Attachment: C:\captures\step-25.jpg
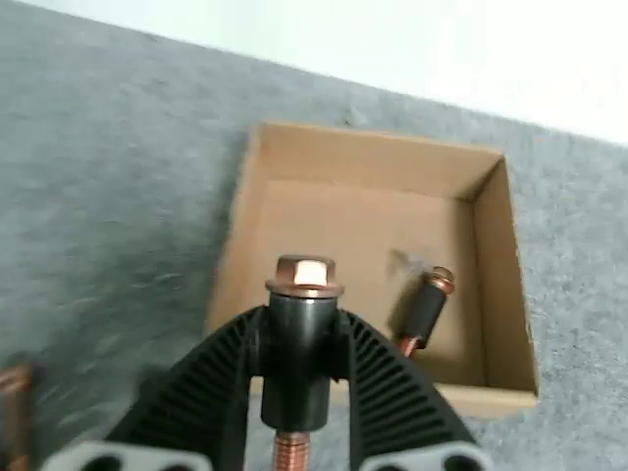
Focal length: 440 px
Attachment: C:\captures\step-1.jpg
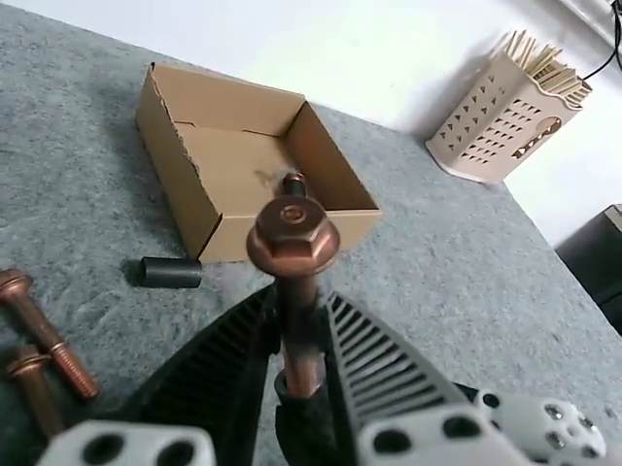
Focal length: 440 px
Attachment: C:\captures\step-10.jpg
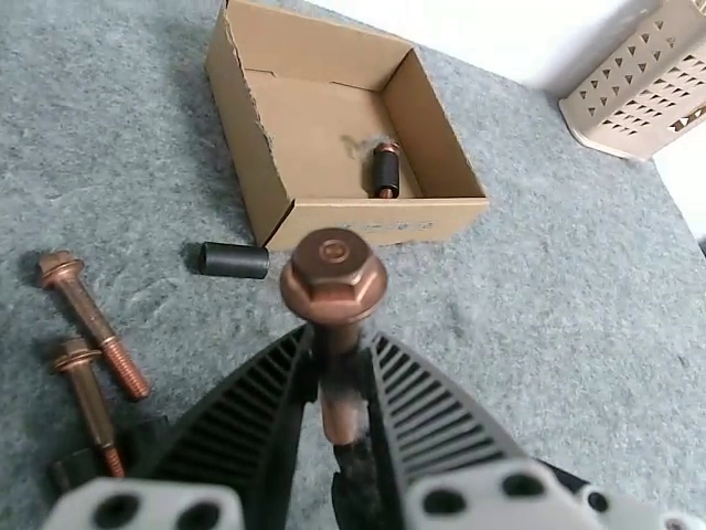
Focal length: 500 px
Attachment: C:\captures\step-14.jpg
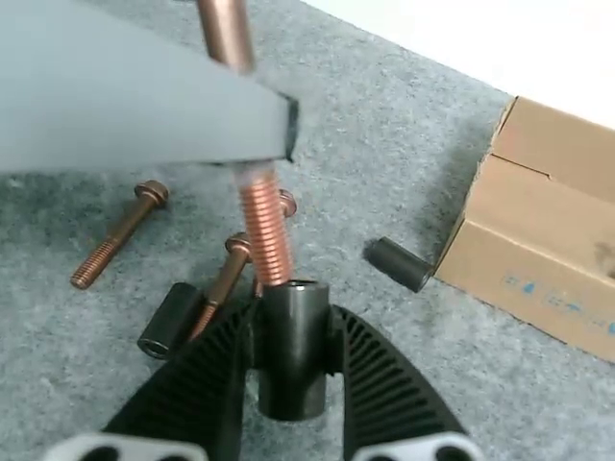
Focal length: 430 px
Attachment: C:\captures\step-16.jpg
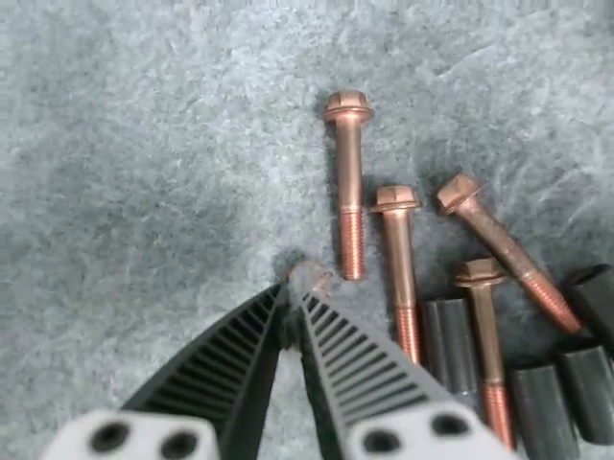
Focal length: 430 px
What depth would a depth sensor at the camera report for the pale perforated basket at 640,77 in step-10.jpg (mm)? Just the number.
489
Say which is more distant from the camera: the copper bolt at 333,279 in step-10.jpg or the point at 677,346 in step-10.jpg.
point at 677,346 in step-10.jpg
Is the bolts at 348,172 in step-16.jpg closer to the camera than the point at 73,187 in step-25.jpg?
yes
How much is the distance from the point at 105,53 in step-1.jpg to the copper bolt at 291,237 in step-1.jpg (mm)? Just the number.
379
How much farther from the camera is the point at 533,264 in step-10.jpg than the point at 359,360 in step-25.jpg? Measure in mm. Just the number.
304
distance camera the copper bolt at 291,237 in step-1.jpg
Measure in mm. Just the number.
94
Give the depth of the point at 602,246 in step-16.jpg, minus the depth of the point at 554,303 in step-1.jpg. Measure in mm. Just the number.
-346
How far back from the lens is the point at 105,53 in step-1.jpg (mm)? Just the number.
388
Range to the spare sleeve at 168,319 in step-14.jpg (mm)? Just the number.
200
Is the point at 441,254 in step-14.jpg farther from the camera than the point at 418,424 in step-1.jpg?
yes
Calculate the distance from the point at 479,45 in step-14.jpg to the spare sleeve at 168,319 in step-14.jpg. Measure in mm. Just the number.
383
